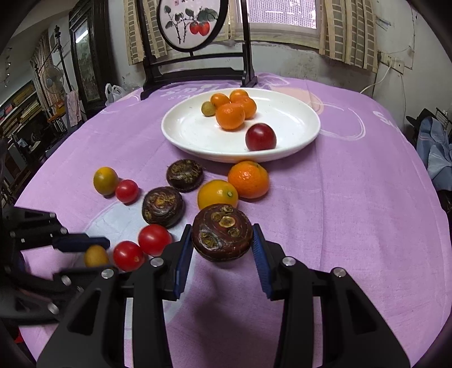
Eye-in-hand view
Starting from the centre of the picture, which direction leads away from the yellow-green fruit at (105, 177), left or right?
(A) right
(B) left
A
Would 'it's to the left of the red tomato at (126, 191)' be a correct hint for locating the yellow citrus in this photo?
(A) yes
(B) no
B
Which way should I push the yellow citrus to get it farther from the yellow-green fruit at (105, 177): left or right, from the camera's view?
(A) right
(B) left
A
